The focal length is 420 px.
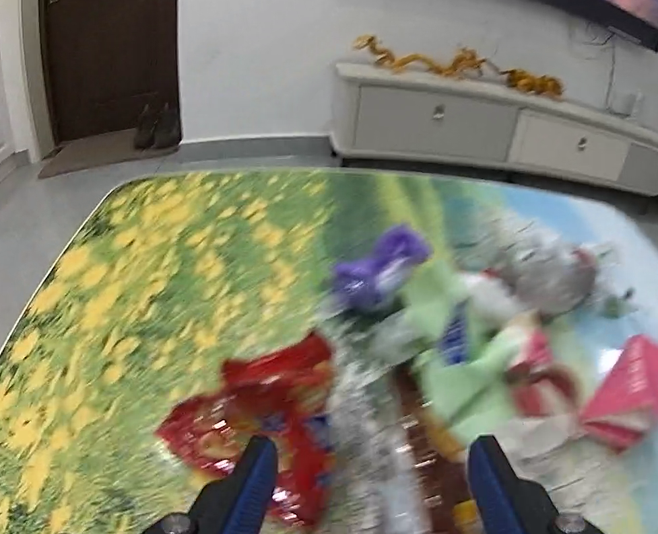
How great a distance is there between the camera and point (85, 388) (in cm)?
19.9

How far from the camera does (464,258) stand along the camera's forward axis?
30.5 cm

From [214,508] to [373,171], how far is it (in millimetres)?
382

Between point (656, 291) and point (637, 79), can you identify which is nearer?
point (656, 291)

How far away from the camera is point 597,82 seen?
1.490 m

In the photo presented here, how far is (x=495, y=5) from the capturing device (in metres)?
1.312

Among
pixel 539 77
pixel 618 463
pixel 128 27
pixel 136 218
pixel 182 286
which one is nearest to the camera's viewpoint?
pixel 618 463

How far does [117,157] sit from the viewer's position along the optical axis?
5.733 ft

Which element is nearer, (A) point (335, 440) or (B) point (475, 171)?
(A) point (335, 440)

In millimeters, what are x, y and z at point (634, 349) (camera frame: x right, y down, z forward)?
(176, 41, 188)

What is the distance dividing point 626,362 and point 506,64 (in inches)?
65.57

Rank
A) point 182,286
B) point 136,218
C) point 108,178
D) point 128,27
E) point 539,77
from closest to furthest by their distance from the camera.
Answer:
1. point 182,286
2. point 136,218
3. point 539,77
4. point 108,178
5. point 128,27

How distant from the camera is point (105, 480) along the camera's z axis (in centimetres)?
15.6

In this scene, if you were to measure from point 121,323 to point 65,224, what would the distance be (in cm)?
137.1

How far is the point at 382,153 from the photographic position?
54.92 inches

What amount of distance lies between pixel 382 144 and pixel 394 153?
0.181 ft

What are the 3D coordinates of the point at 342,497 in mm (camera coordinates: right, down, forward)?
(4, 98, 157)

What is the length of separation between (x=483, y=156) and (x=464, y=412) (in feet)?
4.717

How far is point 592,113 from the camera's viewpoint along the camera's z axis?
1424 millimetres

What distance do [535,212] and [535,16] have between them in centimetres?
151.5

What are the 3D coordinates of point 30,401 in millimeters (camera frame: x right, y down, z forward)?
(-179, 68, 188)

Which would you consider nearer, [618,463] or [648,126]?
[618,463]

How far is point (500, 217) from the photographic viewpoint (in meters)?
0.365
